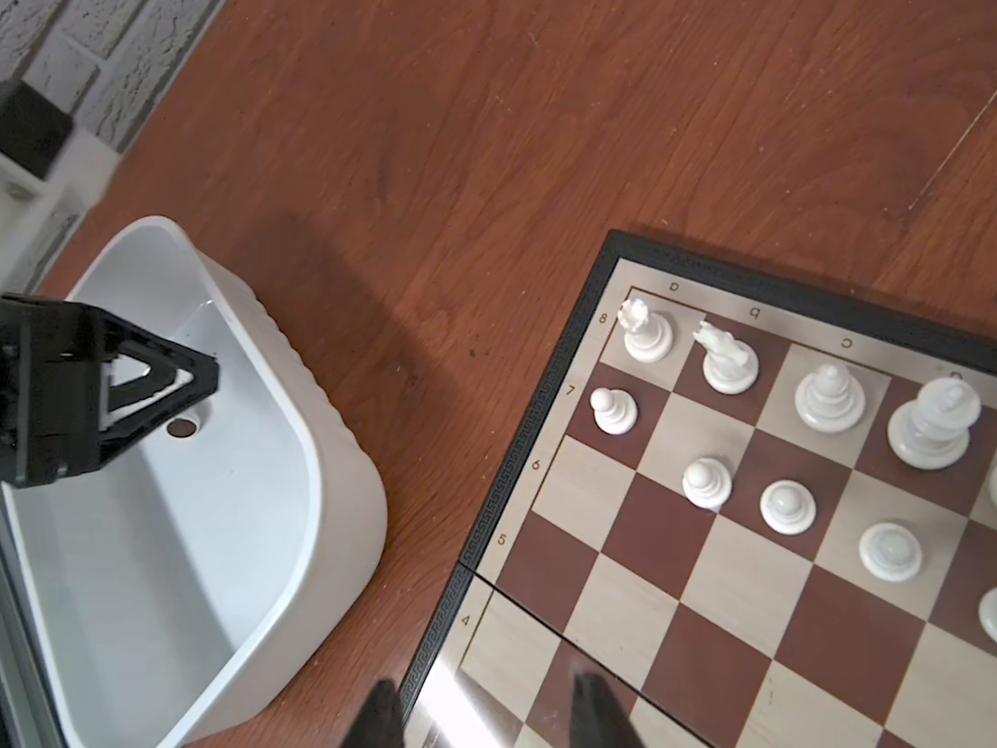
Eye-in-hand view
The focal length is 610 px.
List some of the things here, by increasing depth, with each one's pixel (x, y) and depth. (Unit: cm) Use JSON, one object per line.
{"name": "white chess piece", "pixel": [929, 431], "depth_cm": 16.8}
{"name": "white chess piece", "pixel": [888, 551], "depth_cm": 18.3}
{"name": "white chess piece", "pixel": [829, 400], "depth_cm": 19.0}
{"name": "white chess piece", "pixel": [787, 506], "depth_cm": 19.6}
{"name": "white chess piece", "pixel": [730, 366], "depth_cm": 20.7}
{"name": "white chess piece", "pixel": [707, 481], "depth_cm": 20.9}
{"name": "white chess piece", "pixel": [615, 411], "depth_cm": 22.4}
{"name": "white chess piece", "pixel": [648, 335], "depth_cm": 23.0}

